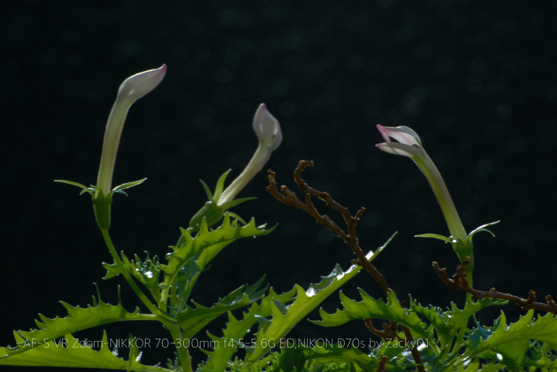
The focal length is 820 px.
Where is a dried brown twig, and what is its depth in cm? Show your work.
Location: (326, 219)
Edge pixels: (270, 170), (390, 287)
Size in the image = √((390 − 270)² + (287 − 170)²) = 168 px
True size ≈ 6.2 cm
Depth = focal length × true size / size in the image = 820 × 6.2 / 168 = 30.3 cm
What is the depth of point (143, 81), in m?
0.36
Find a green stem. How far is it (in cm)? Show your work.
Location: (129, 276)
Edge pixels: (100, 230), (165, 323)
Size in the image = √((165 − 100)² + (323 − 230)²) = 113 px
True size ≈ 4.8 cm
Depth = focal length × true size / size in the image = 820 × 4.8 / 113 = 34.8 cm
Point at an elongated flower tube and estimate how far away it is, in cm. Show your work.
Location: (112, 142)
Edge pixels: (97, 223), (143, 71)
Size in the image = √((143 − 97)² + (223 − 71)²) = 159 px
True size ≈ 7.0 cm
Depth = focal length × true size / size in the image = 820 × 7.0 / 159 = 36.1 cm
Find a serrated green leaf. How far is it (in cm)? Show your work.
Location: (304, 305)
Edge pixels: (246, 357), (390, 239)
Size in the image = √((390 − 246)² + (357 − 239)²) = 186 px
True size ≈ 7.7 cm
Depth = focal length × true size / size in the image = 820 × 7.7 / 186 = 33.9 cm
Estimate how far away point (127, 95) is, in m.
0.36
